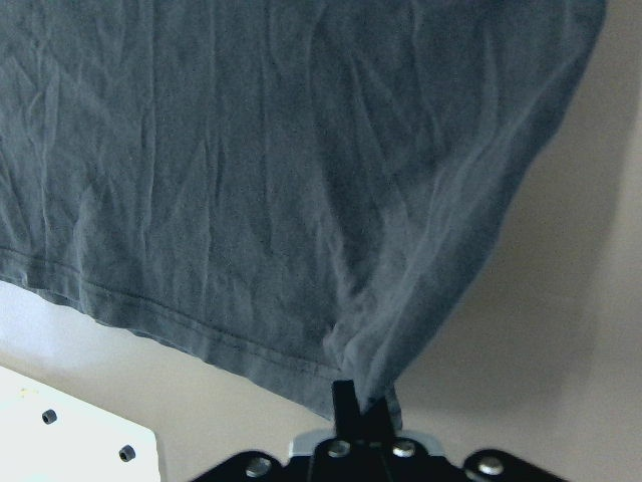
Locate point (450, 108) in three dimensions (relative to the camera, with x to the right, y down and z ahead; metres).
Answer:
(0.048, -0.049, 0.174)

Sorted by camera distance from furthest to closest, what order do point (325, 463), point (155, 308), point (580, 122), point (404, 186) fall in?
point (155, 308), point (404, 186), point (580, 122), point (325, 463)

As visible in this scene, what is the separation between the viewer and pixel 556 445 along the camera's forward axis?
0.185 metres

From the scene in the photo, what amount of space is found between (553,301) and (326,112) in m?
0.117

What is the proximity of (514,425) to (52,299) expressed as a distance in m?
0.298

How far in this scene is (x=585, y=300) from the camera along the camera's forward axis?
168mm

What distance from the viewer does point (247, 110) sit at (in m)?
0.213

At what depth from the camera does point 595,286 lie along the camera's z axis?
16.5cm

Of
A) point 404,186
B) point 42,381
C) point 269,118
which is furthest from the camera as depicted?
point 42,381

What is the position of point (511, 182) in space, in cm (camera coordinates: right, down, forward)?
(6.7, -2.0, 16.4)

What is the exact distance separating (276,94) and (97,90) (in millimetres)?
115

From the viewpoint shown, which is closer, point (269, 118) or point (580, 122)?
point (580, 122)

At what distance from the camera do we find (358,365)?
0.514 ft

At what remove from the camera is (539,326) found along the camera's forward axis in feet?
0.583

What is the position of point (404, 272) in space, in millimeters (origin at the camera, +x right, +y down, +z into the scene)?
(34, 14, 191)

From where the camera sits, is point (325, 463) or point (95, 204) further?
point (95, 204)

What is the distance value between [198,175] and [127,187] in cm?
5.3

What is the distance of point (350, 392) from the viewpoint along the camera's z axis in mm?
144

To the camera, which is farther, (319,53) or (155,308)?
(155,308)

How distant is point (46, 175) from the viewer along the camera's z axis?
0.953ft

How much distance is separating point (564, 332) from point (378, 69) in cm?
12.3

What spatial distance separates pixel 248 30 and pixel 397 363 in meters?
0.153

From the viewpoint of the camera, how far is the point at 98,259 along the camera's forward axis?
28.1 centimetres
